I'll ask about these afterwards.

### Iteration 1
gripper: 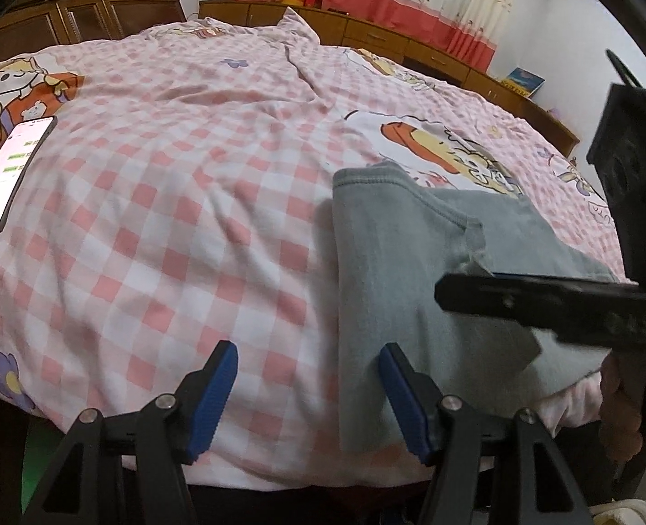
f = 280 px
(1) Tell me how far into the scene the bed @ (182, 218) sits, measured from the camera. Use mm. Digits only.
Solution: 156
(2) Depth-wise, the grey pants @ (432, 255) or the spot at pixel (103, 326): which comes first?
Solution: spot at pixel (103, 326)

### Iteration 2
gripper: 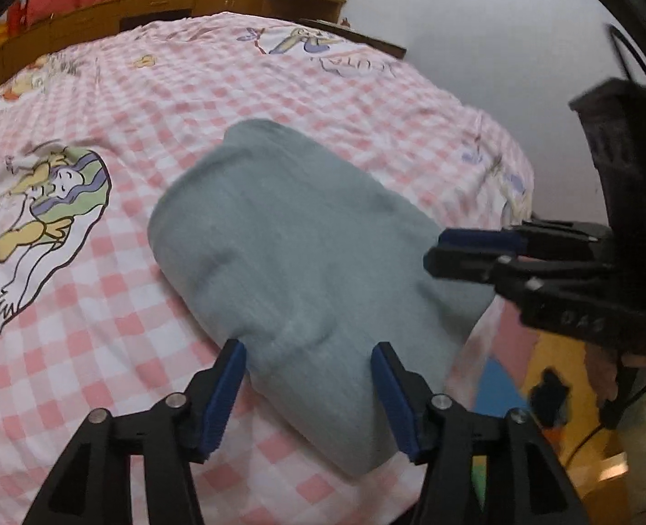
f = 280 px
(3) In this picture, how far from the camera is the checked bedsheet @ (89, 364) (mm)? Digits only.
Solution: 107
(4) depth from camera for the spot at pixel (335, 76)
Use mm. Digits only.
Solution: 403
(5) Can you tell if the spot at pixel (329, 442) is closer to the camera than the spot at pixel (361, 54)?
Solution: yes
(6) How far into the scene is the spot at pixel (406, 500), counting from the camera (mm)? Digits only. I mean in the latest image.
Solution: 131

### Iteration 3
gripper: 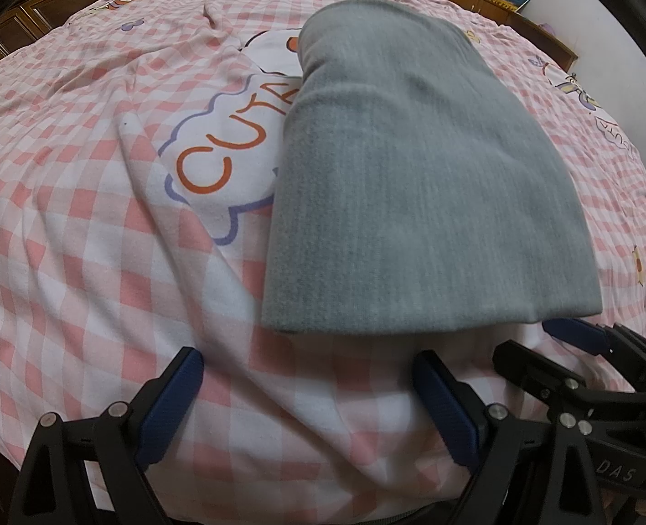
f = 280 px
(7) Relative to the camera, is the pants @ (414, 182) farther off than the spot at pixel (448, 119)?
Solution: no
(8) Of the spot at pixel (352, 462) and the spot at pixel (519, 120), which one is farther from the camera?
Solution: spot at pixel (519, 120)
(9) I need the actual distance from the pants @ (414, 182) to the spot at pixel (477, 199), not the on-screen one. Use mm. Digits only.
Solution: 30
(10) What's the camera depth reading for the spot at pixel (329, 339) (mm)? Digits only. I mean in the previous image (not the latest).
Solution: 128
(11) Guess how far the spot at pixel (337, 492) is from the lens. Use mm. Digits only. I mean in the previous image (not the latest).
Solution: 119
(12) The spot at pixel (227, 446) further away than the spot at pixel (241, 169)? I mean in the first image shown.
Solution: no
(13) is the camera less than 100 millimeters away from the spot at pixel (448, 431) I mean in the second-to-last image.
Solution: yes
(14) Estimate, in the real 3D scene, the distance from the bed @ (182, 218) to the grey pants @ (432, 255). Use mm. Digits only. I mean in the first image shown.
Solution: 154
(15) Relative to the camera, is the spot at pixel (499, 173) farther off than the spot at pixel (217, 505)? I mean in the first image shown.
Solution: yes
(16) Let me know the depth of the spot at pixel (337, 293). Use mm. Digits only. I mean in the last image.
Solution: 73
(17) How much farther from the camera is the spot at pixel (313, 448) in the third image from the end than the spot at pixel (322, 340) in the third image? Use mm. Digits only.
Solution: 31
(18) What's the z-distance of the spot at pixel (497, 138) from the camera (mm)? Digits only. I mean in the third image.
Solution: 112
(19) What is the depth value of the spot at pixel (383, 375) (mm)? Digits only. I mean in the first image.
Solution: 112
